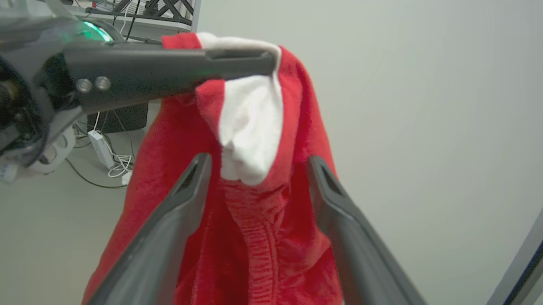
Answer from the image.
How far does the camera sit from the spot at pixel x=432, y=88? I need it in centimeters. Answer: 53.6
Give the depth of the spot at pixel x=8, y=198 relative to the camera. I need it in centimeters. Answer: 87.4
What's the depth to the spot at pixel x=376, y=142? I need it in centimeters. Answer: 60.5
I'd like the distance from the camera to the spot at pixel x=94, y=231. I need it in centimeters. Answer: 82.4
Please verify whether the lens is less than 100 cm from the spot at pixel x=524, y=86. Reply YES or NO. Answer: YES
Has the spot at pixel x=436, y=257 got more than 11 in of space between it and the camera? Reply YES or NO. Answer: YES
